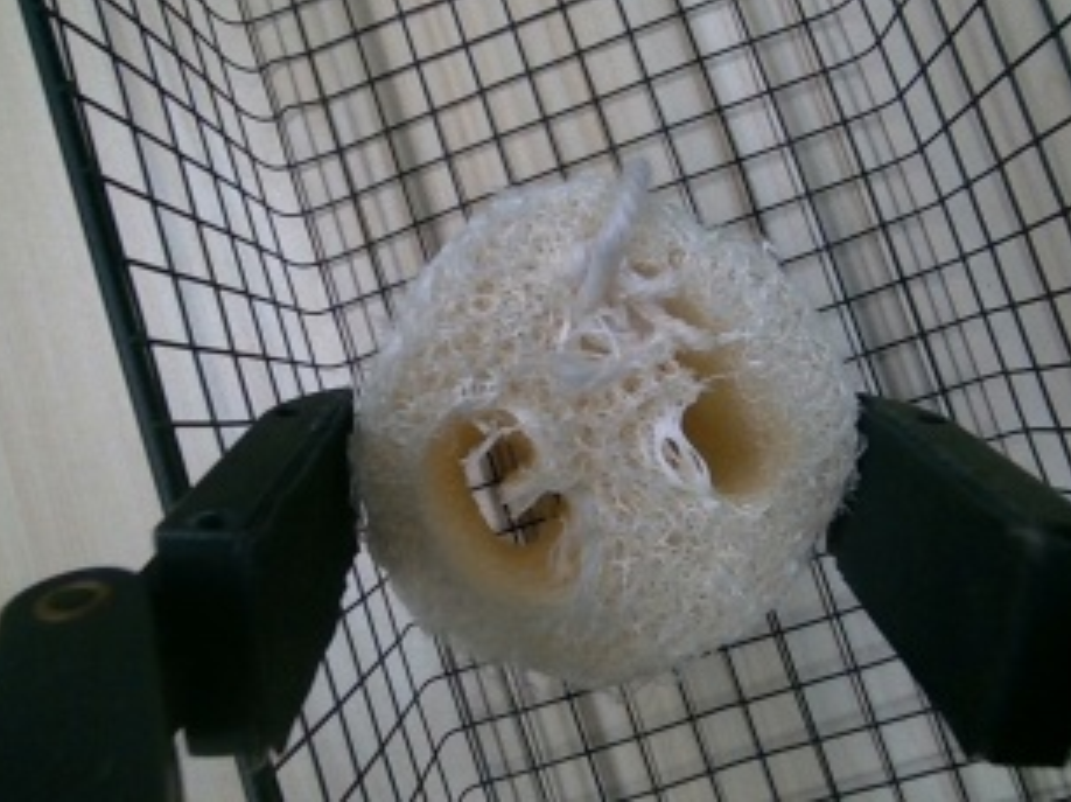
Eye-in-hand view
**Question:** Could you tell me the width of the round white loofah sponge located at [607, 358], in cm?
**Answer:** Roughly 5.3 centimeters.

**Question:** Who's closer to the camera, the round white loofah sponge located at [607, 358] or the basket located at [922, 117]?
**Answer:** The round white loofah sponge.

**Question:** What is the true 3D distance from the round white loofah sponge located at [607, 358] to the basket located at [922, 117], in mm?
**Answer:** Roughly 138 millimeters.

